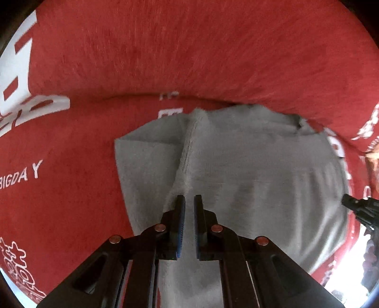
[request] Let me know whether the spot at pixel (290, 174) is farther from the camera than 0.3 m. True or false?
[reply] False
[request] Judging by depth only, is the grey fleecy garment at (249, 165) nearer to the viewer than the spot at pixel (313, 141)? True or false?
[reply] True
[request] Give the depth of the spot at pixel (153, 250) relative to the camera. [m] No need to be exact.
[reply] 0.06 m
[request] How far is the spot at pixel (274, 180) from me, looking through this camera? [m] No need to be exact.
[reply] 0.16 m
